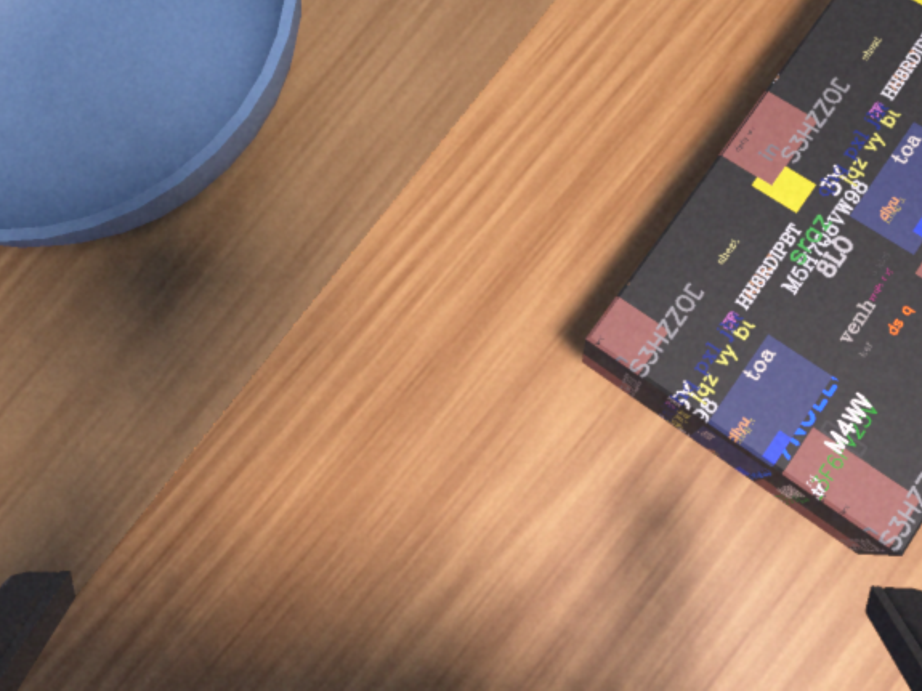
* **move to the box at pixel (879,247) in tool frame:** 0.093 metres to the right; 0.018 metres up; 0.097 metres forward
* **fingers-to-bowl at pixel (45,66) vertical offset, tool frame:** 0.049 metres up
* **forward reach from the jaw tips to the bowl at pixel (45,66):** 0.176 metres
